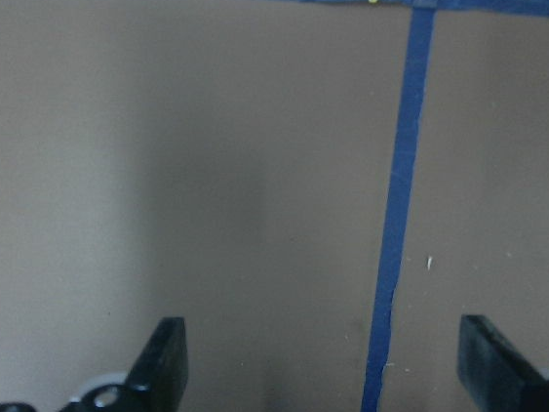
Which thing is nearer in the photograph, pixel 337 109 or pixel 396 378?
pixel 337 109

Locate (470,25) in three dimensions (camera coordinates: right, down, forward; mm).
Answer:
(80, -73, 183)

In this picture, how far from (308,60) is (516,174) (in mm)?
102

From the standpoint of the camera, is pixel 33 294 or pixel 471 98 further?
pixel 33 294

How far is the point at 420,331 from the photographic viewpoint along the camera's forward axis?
0.212 metres

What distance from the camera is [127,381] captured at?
0.358 ft

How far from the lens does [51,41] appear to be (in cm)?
19.4

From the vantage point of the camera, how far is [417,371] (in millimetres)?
216

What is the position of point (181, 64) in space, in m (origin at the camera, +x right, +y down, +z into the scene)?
(-0.039, -0.059, 0.193)

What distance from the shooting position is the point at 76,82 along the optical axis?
0.646 feet

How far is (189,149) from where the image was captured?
200mm

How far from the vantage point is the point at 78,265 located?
0.702 feet

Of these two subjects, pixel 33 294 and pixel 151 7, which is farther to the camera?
pixel 33 294

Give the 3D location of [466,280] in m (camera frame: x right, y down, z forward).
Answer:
(0.088, 0.034, 0.206)

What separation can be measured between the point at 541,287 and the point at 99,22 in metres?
0.225

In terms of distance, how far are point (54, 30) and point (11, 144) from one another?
53 millimetres

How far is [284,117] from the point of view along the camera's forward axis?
0.639ft

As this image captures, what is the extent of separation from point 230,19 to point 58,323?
161mm

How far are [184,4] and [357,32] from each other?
0.234ft

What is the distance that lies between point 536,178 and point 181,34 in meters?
0.163

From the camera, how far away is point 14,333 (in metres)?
0.223
